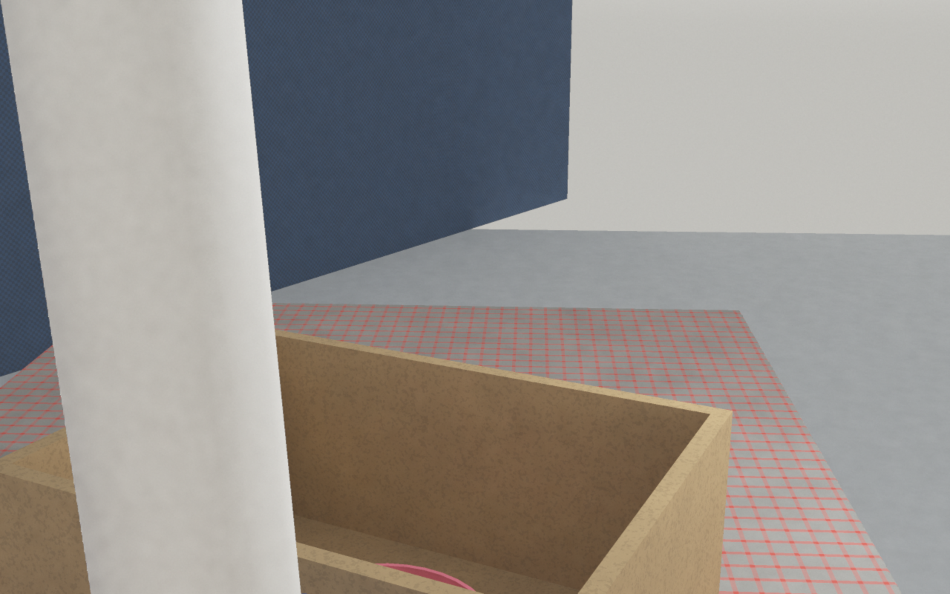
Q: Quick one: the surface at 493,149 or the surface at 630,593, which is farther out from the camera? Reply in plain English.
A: It's the surface at 493,149.
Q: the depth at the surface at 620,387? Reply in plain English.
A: The depth is 50 inches.
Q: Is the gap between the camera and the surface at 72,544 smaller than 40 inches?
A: yes
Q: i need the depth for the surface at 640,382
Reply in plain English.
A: About 51 inches from the camera.
